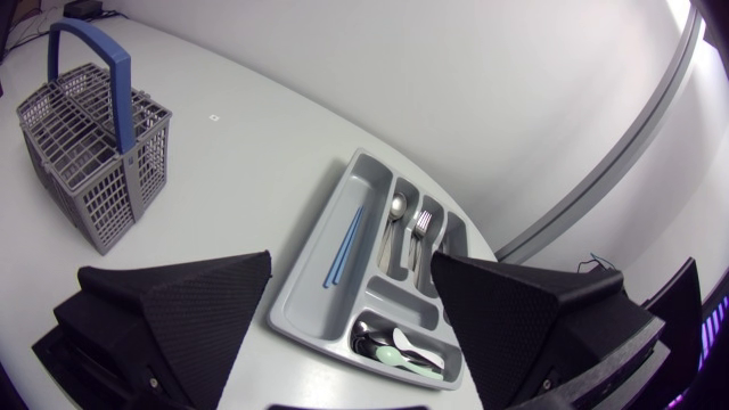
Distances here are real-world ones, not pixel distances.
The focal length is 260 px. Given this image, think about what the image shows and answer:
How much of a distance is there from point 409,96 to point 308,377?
0.631 metres

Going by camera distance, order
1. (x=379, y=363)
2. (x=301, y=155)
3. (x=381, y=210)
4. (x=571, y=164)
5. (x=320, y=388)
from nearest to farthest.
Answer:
(x=320, y=388) < (x=379, y=363) < (x=381, y=210) < (x=301, y=155) < (x=571, y=164)

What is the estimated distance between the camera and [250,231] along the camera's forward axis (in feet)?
1.065

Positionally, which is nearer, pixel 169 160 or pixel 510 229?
pixel 169 160

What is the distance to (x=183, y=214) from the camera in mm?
284

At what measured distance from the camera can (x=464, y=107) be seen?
24.27 inches

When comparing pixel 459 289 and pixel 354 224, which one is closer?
pixel 459 289

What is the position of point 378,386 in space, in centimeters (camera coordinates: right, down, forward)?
(3.1, 24.6, 25.9)

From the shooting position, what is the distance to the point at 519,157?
2.195ft

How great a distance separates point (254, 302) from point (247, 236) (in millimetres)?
254

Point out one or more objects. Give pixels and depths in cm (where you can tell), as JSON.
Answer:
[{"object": "fork", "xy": [422, 223], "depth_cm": 50.9}, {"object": "spoon", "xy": [395, 211]}, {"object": "blue stick", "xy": [345, 242], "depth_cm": 39.1}]

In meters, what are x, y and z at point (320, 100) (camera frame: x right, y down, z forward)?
(-0.091, -0.247, 0.671)

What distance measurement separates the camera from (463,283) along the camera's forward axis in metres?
0.077

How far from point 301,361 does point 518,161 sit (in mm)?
768

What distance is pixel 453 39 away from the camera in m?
0.509

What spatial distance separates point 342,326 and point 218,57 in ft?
2.339

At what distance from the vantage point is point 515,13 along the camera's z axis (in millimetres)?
422

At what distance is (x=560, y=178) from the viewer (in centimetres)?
67.4
